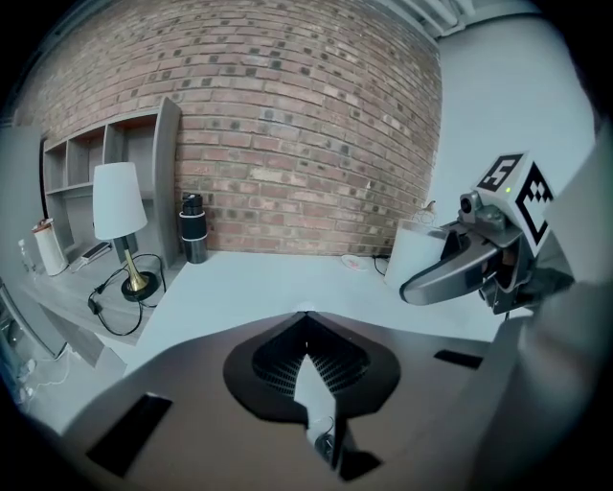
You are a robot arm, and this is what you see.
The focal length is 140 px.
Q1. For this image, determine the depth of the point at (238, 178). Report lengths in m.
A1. 0.495 meters

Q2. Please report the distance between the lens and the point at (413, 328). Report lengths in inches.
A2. 14.8 inches

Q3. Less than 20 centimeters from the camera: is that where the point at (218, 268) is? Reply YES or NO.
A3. NO

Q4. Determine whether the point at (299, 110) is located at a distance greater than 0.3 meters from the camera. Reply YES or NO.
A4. YES

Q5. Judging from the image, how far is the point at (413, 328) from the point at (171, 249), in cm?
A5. 91.9 centimeters

